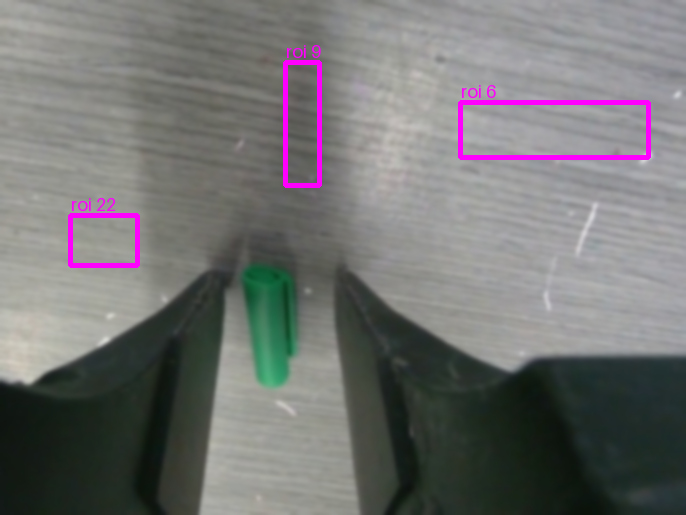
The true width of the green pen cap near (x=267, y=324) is 1.5 centimetres.
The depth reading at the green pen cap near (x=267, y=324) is 14.8 centimetres.
